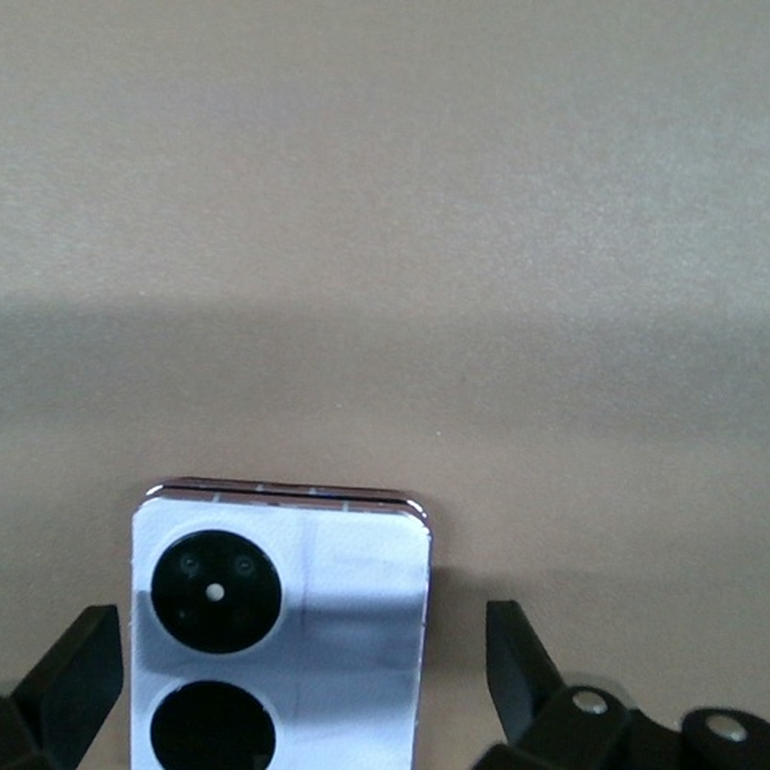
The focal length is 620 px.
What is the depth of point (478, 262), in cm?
15.4
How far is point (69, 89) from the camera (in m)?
0.15
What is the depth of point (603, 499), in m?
0.16
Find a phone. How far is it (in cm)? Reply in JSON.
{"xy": [279, 594], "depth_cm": 14.8}
